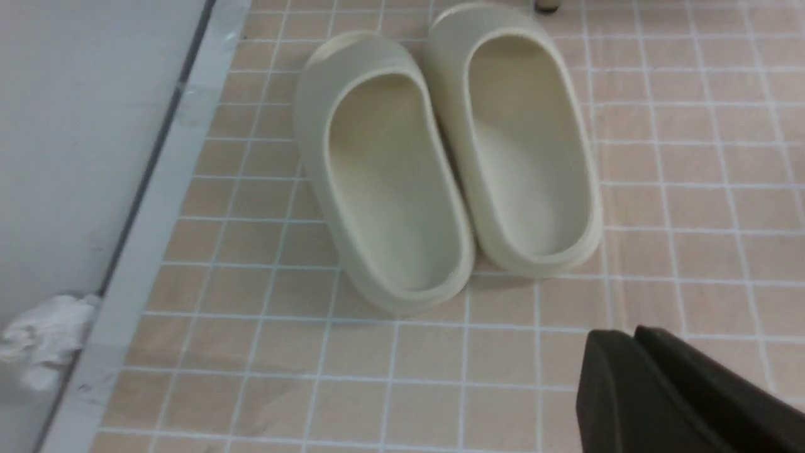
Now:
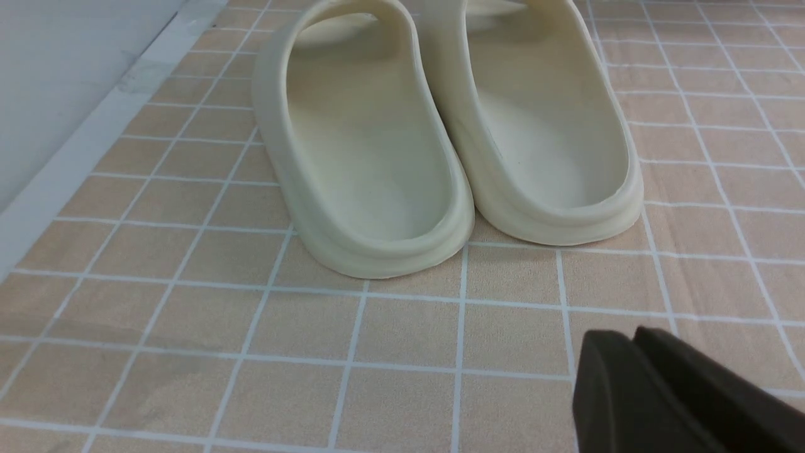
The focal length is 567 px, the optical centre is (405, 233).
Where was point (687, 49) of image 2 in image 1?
[662, 45]
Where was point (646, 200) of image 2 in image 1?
[606, 225]
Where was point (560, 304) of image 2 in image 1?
[534, 325]
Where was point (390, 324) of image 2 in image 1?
[416, 347]
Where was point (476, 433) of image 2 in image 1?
[476, 427]
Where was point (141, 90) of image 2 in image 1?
[192, 123]
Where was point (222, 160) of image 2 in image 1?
[274, 199]
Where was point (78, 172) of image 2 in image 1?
[165, 217]
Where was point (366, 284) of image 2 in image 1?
[398, 315]
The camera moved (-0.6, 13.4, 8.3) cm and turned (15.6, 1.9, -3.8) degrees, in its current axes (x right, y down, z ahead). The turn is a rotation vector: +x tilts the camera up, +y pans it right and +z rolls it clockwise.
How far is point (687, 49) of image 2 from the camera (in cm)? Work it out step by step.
Same point in image 1: (662, 45)
Lens distortion: small
Without the rotation = (662, 45) rotated by (-15.6, -1.9, 3.8) degrees = (635, 223)
Disparity in y = 223 - 49 = 174 px
Pixels from centre = 223 - 233 = -10 px
Depth = (focal length * move down - pixels from centre * move ahead) / disparity = (567 * 13.4 - (-10) * 8.3) / 174 = (7597.8 - (-83)) / 174 = 7680.8 / 174 = 44.1 cm
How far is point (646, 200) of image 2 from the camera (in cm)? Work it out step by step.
Same point in image 1: (606, 225)
Lens distortion: small
Without the rotation = (606, 225) rotated by (-15.6, -1.9, 3.8) degrees = (587, 395)
Disparity in y = 395 - 200 = 195 px
Pixels from centre = 395 - 233 = 162 px
Depth = (focal length * move down - pixels from centre * move ahead) / disparity = (567 * 13.4 - 162 * 8.3) / 195 = (7597.8 - 1344.6) / 195 = 6253.2 / 195 = 32.1 cm
